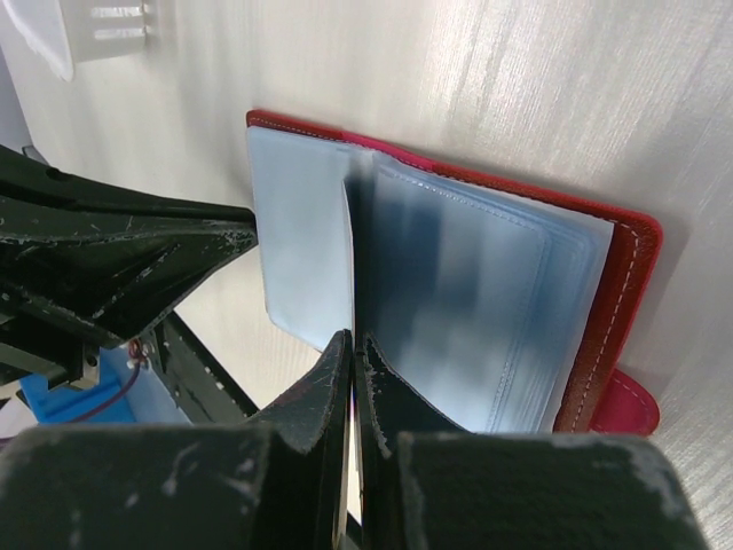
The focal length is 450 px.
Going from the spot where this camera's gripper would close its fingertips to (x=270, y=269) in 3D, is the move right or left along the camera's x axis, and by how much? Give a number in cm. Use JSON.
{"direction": "left", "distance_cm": 4.1}

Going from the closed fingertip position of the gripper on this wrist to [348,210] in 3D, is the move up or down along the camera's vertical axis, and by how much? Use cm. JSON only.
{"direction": "up", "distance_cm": 4.3}

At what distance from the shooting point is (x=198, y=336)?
0.352 metres

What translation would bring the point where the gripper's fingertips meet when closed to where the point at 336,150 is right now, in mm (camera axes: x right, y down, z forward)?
(-6, -63, 2)

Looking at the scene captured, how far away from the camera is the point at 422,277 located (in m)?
0.140

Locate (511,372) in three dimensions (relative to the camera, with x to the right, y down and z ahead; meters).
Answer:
(0.042, 0.027, 0.128)

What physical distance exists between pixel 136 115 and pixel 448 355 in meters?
0.255

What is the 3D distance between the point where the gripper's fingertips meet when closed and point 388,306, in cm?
1.7

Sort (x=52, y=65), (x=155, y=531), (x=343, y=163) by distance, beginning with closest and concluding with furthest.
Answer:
(x=155, y=531)
(x=343, y=163)
(x=52, y=65)

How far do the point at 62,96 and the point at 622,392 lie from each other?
0.469m

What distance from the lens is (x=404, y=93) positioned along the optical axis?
5.10 inches

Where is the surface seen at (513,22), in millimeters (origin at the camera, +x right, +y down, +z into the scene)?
(33, -58, 101)

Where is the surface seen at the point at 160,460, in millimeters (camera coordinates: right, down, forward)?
(-15, 13, 32)

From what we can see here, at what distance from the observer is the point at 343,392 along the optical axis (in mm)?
94

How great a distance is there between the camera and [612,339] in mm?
108

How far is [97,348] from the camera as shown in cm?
20.3

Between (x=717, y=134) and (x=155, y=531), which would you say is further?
(x=717, y=134)

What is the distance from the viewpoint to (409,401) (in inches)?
3.44

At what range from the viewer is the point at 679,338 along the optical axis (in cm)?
10.0

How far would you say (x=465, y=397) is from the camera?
0.474 ft

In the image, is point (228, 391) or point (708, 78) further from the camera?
point (228, 391)

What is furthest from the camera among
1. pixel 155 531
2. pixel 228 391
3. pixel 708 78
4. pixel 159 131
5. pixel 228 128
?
pixel 228 391

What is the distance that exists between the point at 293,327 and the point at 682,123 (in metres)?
0.168

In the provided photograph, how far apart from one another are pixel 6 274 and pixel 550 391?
18.6 centimetres

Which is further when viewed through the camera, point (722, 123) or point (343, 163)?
point (343, 163)

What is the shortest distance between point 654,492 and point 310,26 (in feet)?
0.513

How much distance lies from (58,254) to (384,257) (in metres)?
0.129
